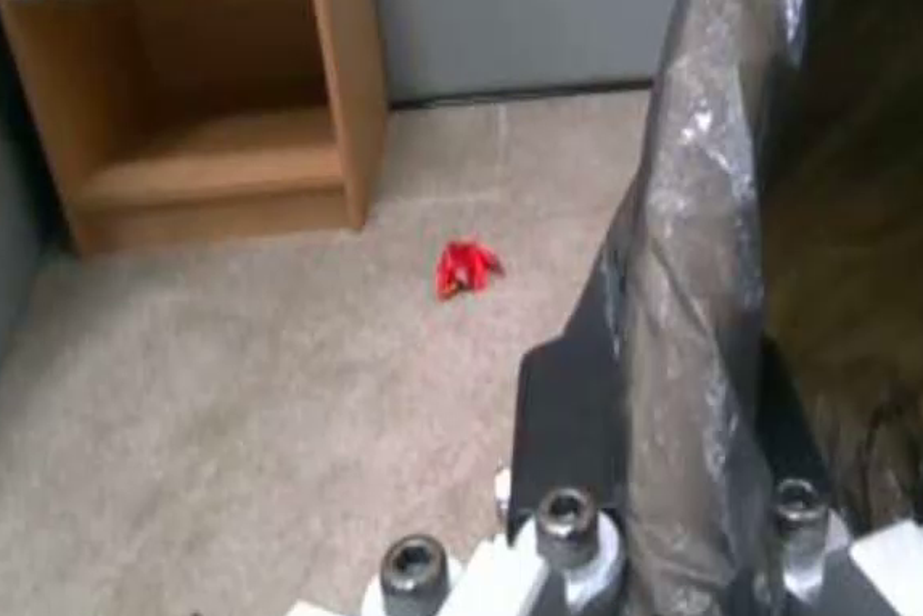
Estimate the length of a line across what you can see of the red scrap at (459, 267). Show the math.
Actual span ≈ 8.1 cm
Edge pixels: (436, 273), (497, 258)
Span in pixels = √((497 − 436)² + (273 − 258)²) = 63 px
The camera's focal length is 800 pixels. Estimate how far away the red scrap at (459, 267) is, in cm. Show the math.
Depth = focal length × actual span / span in pixels = 800 × 8.1 / 63 = 102.9 cm
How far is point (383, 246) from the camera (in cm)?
110.9
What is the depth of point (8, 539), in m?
0.76
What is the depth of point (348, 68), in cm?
110.3
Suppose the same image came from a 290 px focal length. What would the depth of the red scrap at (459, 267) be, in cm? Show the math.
Depth = focal length × actual span / span in pixels = 290 × 8.1 / 63 = 37.3 cm
